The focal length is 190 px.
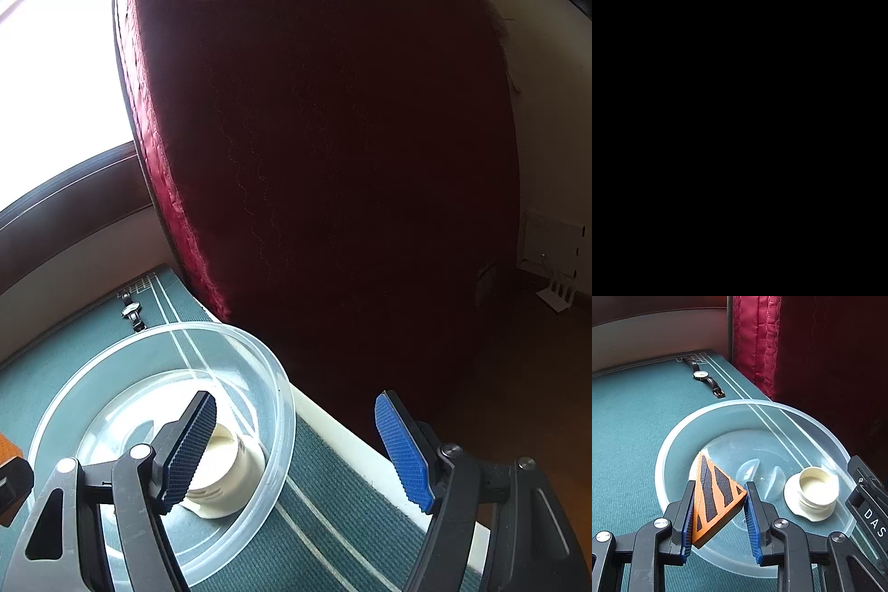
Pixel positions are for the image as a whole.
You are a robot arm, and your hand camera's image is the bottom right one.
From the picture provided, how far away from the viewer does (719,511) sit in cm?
9.4

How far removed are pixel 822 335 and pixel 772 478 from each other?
29.3 centimetres

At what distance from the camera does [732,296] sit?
351 millimetres

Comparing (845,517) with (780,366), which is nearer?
(845,517)

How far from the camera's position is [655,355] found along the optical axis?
1.439ft

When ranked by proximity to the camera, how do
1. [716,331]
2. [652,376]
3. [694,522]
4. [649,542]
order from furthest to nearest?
[716,331] > [652,376] > [694,522] > [649,542]

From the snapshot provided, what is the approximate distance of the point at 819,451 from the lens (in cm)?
25.5

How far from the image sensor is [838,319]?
297mm

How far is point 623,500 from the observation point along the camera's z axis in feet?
0.58

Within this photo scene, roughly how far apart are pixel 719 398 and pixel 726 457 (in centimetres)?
13.1

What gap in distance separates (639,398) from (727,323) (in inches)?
10.92

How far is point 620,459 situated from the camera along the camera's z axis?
0.697 ft

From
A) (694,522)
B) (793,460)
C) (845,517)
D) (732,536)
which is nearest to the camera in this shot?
(694,522)

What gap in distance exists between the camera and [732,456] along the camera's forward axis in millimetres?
242

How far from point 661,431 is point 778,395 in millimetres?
235

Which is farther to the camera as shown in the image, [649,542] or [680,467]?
[680,467]

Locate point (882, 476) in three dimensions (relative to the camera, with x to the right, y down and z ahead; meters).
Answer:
(1.070, 0.249, 1.136)

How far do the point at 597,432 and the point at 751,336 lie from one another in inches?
13.62

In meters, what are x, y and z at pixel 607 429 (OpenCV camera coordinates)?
(-0.201, -0.021, 0.243)

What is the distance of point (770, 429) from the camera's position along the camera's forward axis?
28.7cm

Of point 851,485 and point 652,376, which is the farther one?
point 652,376

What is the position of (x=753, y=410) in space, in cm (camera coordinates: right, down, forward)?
(2.0, -4.9, 28.1)

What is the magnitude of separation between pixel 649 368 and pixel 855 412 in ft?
2.18
